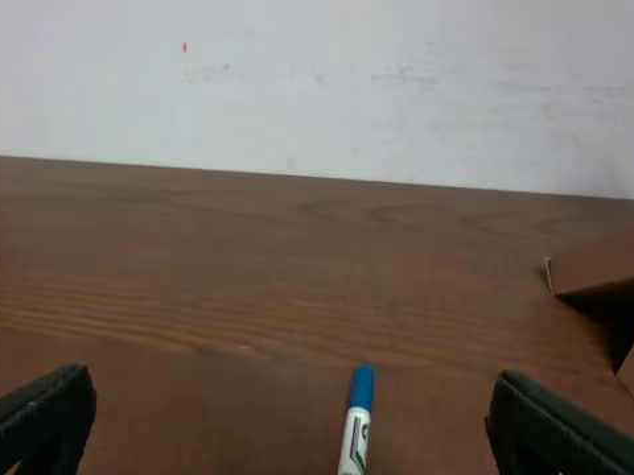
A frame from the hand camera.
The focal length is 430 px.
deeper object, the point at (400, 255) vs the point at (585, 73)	The point at (585, 73).
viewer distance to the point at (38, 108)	605mm.
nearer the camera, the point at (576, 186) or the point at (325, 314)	The point at (325, 314).
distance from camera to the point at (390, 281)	420mm.
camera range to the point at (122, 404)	280mm.
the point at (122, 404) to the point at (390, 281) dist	256mm.
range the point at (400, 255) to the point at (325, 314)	130mm.
